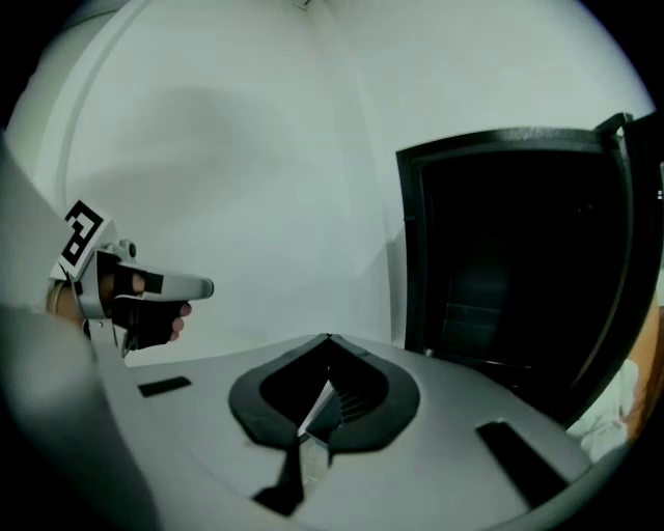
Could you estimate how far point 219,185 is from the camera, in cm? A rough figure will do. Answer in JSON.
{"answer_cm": 31}

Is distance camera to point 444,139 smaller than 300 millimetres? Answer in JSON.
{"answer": true}

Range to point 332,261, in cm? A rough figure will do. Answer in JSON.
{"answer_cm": 60}

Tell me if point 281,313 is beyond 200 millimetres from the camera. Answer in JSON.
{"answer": true}

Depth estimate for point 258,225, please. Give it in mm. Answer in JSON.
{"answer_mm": 400}

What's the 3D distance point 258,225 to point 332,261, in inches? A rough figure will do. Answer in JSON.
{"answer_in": 12}

